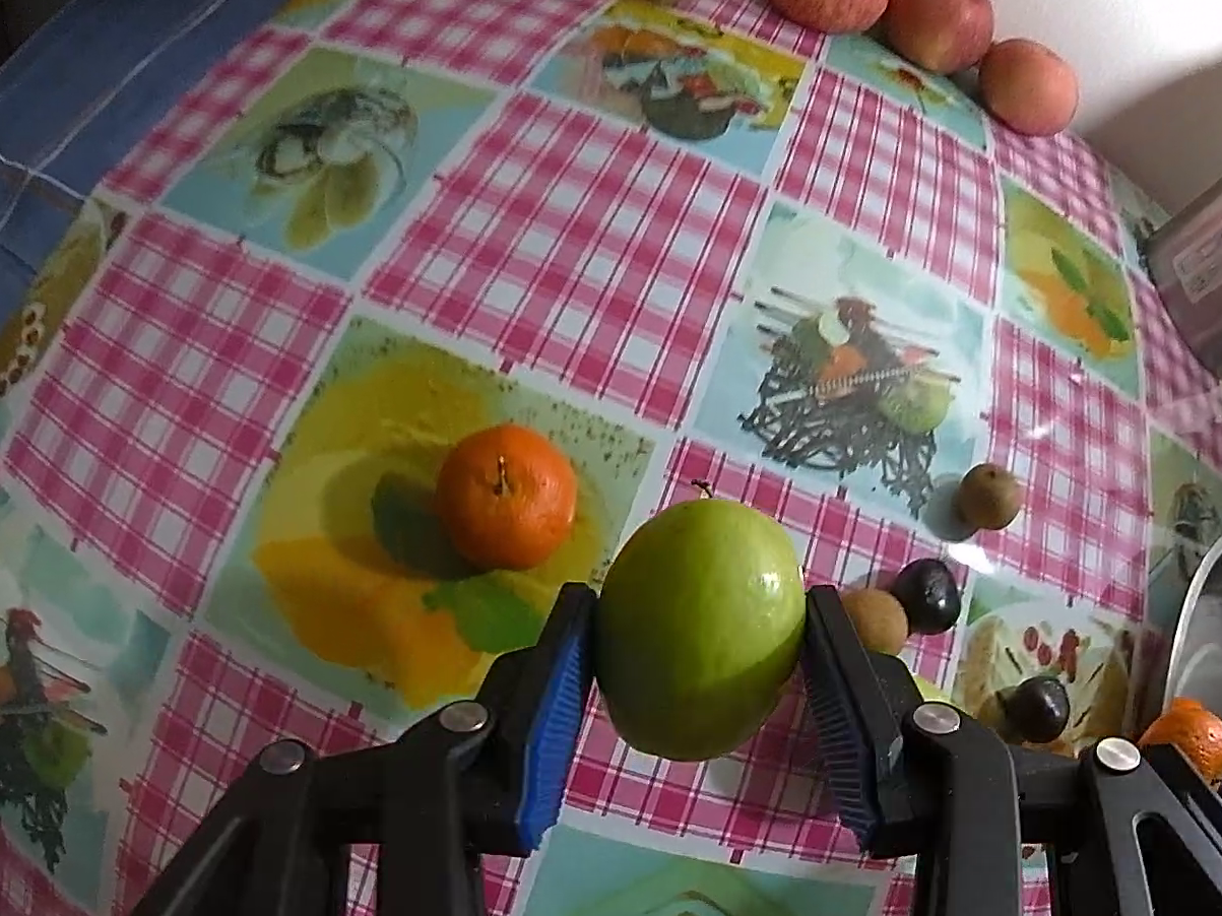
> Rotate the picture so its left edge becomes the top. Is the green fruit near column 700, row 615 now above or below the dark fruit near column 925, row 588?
above
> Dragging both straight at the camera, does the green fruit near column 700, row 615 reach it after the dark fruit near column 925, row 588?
no
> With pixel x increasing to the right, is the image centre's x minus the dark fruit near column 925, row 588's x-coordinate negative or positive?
negative
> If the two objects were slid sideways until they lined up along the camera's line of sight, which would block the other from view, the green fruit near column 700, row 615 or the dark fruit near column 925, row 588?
the green fruit
